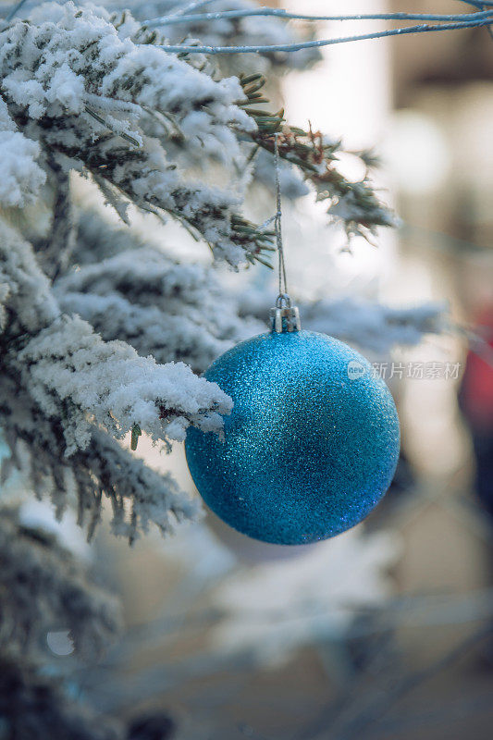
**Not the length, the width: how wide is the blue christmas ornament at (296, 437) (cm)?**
The blue christmas ornament at (296, 437): about 7.8 cm.

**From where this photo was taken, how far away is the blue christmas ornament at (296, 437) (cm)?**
I'd estimate 32.2 cm.

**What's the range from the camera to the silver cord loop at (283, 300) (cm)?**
Roughly 36.5 cm.

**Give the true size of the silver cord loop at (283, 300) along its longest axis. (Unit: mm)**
I'd put the silver cord loop at (283, 300) at 77 mm.

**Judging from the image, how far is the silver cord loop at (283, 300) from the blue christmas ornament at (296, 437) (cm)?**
It comes to 6.9 cm.

